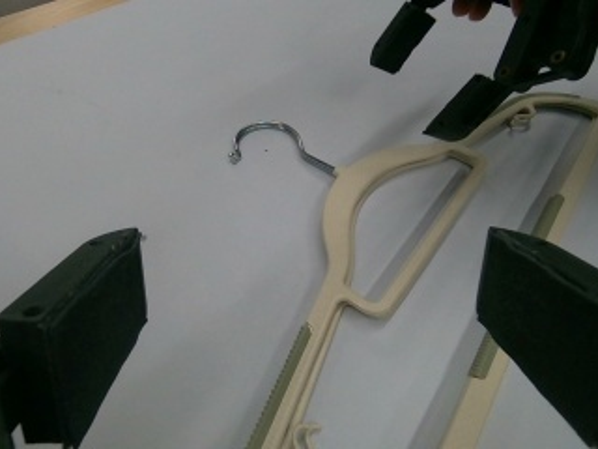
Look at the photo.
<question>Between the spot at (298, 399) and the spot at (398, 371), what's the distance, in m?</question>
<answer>0.051 meters</answer>
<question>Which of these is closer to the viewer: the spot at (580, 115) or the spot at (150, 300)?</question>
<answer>the spot at (150, 300)</answer>
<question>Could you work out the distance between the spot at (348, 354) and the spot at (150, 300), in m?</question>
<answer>0.103 meters</answer>
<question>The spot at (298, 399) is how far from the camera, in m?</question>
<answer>0.182 meters</answer>
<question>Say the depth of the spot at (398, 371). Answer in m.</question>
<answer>0.196 meters</answer>
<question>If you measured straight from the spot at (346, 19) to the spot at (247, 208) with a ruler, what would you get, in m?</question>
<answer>0.274 meters</answer>
